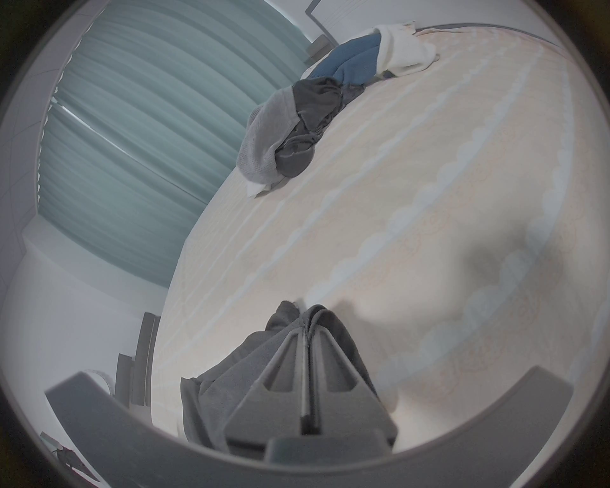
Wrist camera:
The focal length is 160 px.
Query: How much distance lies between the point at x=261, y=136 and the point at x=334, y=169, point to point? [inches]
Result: 5.5 in
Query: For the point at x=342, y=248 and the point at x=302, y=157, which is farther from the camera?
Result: The point at x=302, y=157
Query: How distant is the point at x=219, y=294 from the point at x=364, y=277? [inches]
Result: 9.9 in
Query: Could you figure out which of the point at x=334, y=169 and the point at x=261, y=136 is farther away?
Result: The point at x=261, y=136
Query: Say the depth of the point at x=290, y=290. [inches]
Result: 6.1 in
